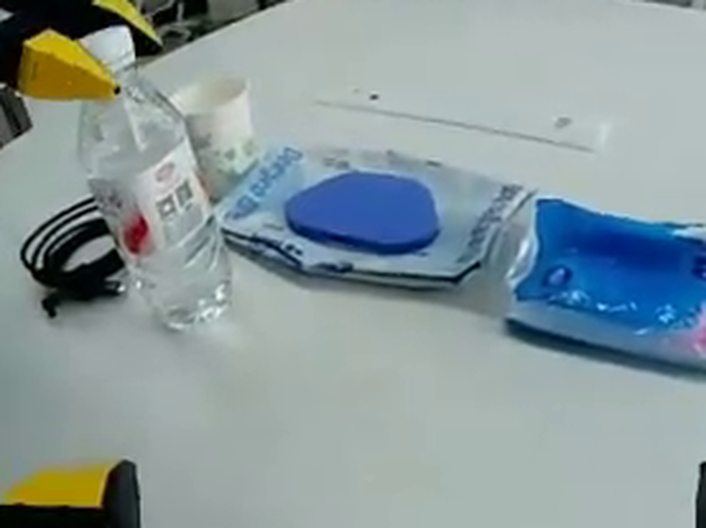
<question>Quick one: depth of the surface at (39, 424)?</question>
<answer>The surface at (39, 424) sits about 0.288 m away.</answer>
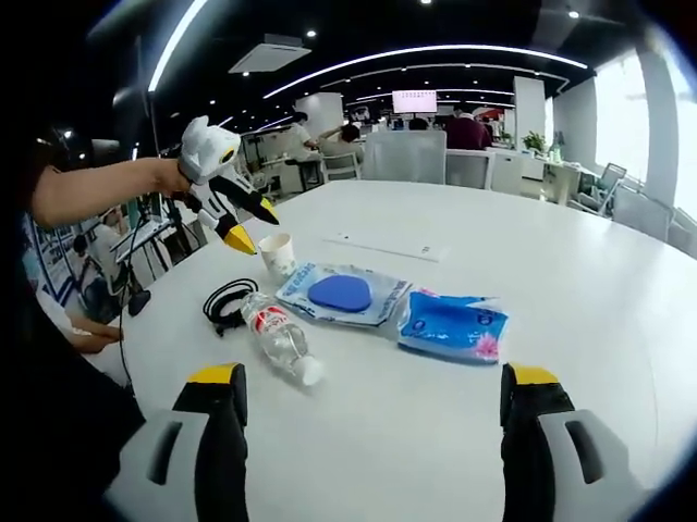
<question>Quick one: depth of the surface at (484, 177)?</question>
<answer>The surface at (484, 177) sits about 1.151 m away.</answer>
